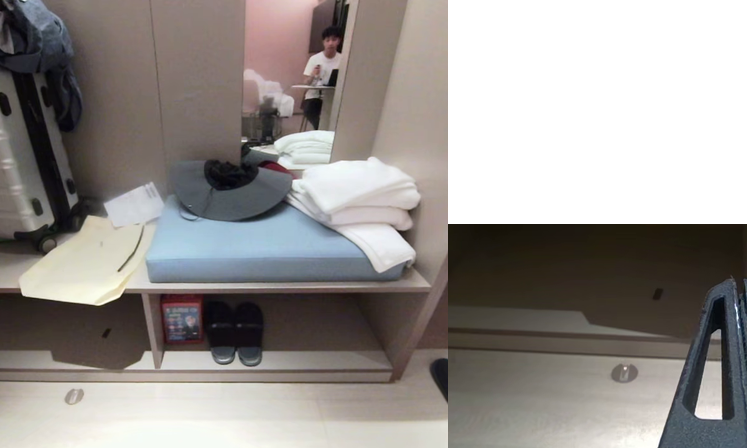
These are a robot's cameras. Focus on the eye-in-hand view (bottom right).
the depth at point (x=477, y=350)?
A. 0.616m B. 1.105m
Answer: B
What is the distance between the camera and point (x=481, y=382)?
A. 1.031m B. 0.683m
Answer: A
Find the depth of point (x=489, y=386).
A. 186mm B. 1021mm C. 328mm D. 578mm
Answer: B
